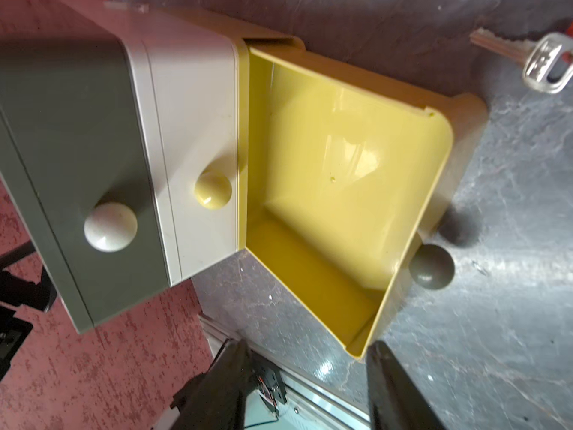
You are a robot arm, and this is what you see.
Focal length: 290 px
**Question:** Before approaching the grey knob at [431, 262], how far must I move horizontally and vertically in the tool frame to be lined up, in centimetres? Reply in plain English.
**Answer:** To line the gripper up with the grey knob at [431, 262] in its own frame, it should move 8.3 cm to the right and 3.2 cm down.

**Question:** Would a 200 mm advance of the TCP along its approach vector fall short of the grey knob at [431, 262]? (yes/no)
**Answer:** No.

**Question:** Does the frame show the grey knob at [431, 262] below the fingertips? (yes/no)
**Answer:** No.

